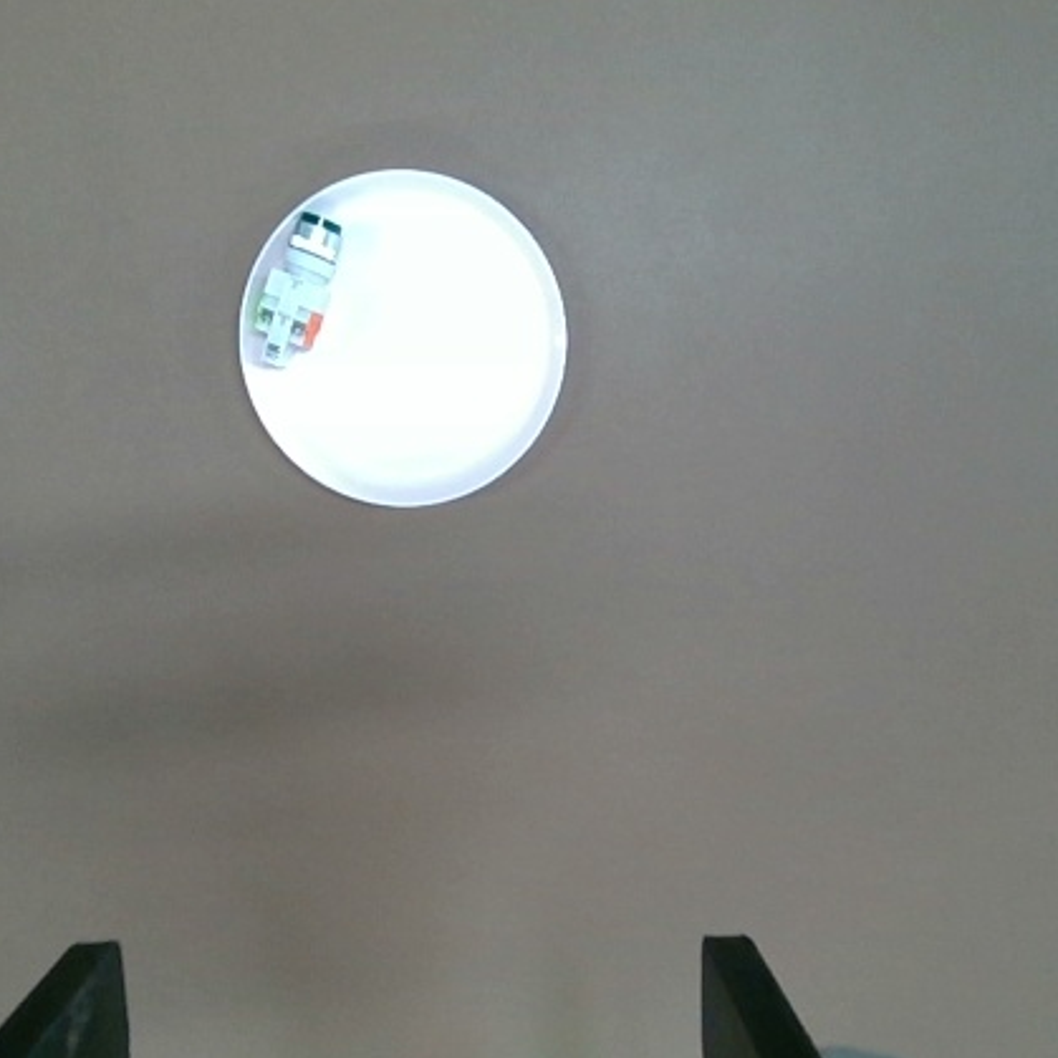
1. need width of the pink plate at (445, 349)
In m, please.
0.185 metres
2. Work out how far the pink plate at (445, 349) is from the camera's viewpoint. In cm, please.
56.6 centimetres
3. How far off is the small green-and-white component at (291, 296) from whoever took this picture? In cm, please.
52.5 centimetres
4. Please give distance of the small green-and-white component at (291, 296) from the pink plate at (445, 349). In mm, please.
93 millimetres
